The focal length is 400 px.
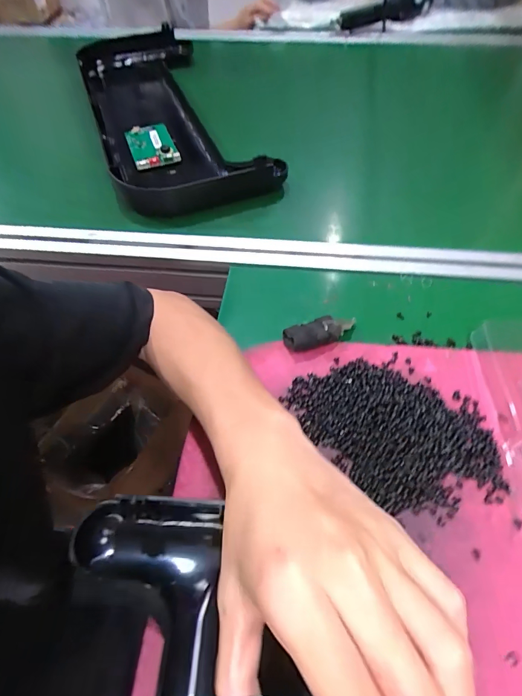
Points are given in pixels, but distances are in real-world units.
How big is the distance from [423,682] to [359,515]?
0.060 m

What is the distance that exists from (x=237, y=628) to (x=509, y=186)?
4.122 ft

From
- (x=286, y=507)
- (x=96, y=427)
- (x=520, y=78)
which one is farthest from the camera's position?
(x=96, y=427)

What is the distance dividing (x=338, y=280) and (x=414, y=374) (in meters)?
0.127

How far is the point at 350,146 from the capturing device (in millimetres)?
1059

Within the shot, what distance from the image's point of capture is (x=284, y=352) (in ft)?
1.163

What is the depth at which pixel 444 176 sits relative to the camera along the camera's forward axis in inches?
43.25

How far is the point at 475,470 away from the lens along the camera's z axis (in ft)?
0.955

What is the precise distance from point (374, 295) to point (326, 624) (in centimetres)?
31.5

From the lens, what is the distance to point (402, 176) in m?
1.142

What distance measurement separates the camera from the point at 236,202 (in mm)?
492

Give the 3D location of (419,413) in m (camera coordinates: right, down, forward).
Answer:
(0.122, 0.050, 0.306)

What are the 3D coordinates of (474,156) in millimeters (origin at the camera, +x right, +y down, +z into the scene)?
(538, -483, 1006)

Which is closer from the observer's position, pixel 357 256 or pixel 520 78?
pixel 357 256

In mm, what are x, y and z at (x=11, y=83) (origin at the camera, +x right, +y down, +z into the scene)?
(-641, -680, 1028)

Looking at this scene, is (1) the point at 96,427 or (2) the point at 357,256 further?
(1) the point at 96,427

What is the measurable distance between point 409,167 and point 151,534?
3.793 feet

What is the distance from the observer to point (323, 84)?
32.10 inches

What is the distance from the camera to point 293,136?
3.304ft

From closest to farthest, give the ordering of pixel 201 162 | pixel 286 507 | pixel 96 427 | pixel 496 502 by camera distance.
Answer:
pixel 286 507
pixel 496 502
pixel 201 162
pixel 96 427

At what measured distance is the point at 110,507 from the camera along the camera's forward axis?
267 mm

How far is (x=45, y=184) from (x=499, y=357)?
3.926ft

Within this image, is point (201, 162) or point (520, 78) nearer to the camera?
point (201, 162)
